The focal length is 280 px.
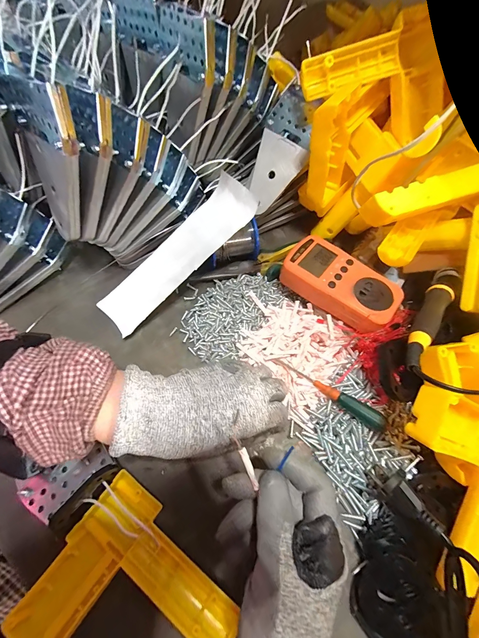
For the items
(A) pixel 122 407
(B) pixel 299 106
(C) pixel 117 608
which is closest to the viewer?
(A) pixel 122 407

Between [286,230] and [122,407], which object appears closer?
[122,407]

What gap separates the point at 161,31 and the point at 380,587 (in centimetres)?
53.9

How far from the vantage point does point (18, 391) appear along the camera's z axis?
18.5 centimetres

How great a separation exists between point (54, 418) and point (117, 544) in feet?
0.437

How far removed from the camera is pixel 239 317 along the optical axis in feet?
1.083

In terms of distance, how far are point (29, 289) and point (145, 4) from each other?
31.7cm

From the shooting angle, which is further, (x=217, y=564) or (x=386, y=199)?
(x=386, y=199)

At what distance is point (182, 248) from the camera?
32.4 cm

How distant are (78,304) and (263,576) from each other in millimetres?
321

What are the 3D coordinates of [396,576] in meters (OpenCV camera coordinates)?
(0.130, 0.213, 0.230)

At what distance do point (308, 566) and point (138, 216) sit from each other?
0.337 meters

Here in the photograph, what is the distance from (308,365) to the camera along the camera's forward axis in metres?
0.311

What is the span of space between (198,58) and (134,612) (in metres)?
0.480

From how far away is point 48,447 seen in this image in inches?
7.79

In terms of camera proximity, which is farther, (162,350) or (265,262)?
(265,262)

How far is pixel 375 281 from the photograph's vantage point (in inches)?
12.03

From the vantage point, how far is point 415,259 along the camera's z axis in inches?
13.23

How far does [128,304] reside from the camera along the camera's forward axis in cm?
32.3

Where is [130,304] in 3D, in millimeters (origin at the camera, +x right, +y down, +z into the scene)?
(-127, -16, 323)

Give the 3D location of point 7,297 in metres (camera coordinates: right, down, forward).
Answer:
(-0.268, -0.025, 0.321)

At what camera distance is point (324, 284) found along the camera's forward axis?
0.981ft

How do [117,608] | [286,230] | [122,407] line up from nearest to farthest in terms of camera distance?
[122,407], [117,608], [286,230]
